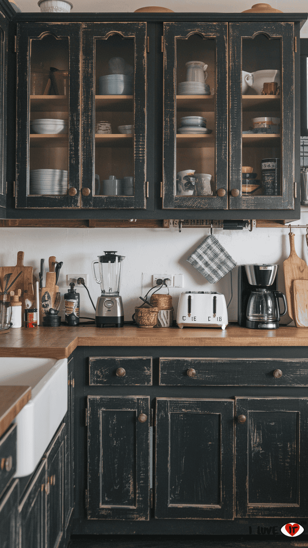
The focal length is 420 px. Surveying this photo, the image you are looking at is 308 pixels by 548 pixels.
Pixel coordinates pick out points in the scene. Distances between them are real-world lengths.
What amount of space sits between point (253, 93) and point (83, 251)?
4.04ft

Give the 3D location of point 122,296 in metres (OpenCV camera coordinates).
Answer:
(-0.18, 0.13, 2.45)

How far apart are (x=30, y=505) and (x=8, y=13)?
2.11 meters

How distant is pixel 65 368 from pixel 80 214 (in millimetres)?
825

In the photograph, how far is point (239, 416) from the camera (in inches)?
73.3

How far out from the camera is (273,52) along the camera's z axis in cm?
210

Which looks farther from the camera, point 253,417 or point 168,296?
point 168,296

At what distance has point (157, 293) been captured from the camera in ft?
7.79

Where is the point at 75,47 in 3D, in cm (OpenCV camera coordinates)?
(-39, -111, 208)

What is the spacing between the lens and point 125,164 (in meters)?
2.09

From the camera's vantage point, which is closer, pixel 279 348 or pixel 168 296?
pixel 279 348

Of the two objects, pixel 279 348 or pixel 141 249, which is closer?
pixel 279 348

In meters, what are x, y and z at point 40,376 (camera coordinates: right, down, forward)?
(-0.45, 0.41, 1.68)

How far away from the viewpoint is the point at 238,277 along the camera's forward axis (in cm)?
237

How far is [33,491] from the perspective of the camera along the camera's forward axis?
118 cm

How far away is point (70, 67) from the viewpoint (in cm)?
208

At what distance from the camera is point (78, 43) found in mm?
2076

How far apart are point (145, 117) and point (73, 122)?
1.16ft

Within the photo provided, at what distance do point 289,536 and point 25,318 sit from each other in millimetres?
1656

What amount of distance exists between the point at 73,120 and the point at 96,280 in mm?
844

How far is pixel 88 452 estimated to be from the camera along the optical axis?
73.5 inches
